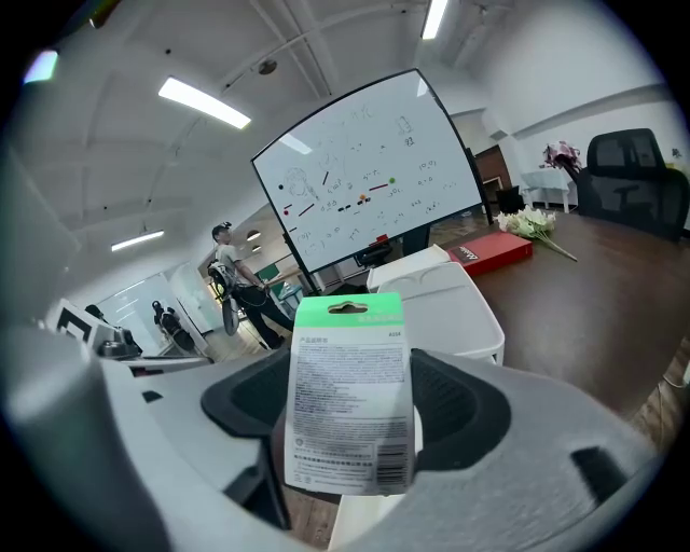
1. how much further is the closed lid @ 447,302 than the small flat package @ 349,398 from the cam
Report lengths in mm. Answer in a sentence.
The difference in camera distance, the closed lid @ 447,302 minus the small flat package @ 349,398, is 169 millimeters.
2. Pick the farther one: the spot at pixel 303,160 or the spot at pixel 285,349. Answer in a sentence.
Given the spot at pixel 303,160 and the spot at pixel 285,349, the farther one from the lens is the spot at pixel 303,160.
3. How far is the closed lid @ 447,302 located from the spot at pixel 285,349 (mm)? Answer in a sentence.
As the crow flies, the closed lid @ 447,302 to the spot at pixel 285,349 is 256 millimeters.
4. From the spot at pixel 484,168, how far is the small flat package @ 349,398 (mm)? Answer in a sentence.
The spot at pixel 484,168 and the small flat package @ 349,398 sit about 4748 millimeters from each other.
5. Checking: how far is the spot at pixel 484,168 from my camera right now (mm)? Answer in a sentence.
The camera sees the spot at pixel 484,168 at a depth of 2668 millimeters.
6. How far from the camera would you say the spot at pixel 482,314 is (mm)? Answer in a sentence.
From where the picture was taken, the spot at pixel 482,314 is about 182 millimeters away.
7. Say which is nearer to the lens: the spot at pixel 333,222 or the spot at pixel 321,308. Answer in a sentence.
Of the spot at pixel 333,222 and the spot at pixel 321,308, the shallower in depth is the spot at pixel 321,308.
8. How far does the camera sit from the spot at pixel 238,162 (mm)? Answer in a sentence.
The spot at pixel 238,162 appears at a camera distance of 2773 millimeters.
